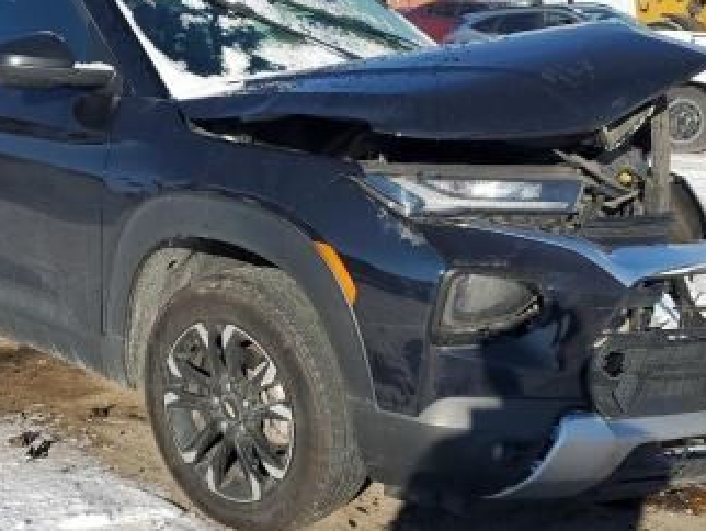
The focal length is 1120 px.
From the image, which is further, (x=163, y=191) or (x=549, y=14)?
(x=549, y=14)

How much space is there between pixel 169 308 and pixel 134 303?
0.26 meters

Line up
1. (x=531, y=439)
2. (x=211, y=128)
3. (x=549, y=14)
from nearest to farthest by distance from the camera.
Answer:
(x=531, y=439), (x=211, y=128), (x=549, y=14)

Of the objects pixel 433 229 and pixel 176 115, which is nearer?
pixel 433 229

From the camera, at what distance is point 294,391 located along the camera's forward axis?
123 inches

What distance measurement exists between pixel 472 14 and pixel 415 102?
15.4 m

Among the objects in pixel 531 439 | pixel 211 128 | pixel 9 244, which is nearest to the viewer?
pixel 531 439

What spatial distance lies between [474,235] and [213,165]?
862 mm

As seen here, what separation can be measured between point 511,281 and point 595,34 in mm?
1093

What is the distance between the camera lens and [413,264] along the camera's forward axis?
2.91 m

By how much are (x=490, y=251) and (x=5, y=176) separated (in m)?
1.97

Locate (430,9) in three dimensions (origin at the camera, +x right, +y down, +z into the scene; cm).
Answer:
(138, -458, 2023)

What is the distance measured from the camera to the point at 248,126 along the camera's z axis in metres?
3.31

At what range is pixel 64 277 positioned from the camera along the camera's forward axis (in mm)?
3848

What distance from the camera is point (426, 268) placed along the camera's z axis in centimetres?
289

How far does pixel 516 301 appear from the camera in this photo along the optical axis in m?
2.94

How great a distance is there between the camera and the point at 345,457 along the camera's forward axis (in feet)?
10.2

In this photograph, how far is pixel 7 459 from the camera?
403 centimetres

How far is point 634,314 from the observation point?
121 inches

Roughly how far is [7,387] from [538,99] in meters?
2.85

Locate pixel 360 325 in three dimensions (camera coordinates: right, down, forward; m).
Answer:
(0.02, 0.16, 2.99)

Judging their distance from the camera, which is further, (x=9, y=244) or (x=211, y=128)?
(x=9, y=244)

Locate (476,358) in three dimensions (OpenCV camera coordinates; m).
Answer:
(0.32, 0.24, 2.90)
